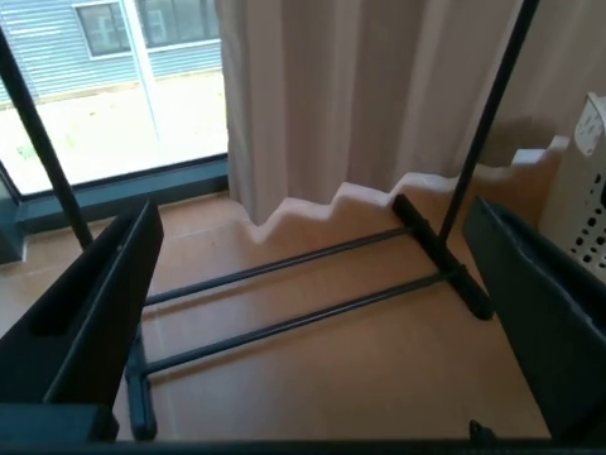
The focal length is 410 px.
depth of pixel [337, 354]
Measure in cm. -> 85.2 cm.
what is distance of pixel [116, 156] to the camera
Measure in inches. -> 42.7 in.
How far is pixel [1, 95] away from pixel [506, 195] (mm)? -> 1331 mm.
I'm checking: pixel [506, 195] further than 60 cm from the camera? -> Yes.
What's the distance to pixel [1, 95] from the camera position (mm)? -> 899 mm.
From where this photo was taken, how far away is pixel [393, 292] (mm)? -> 950 mm.
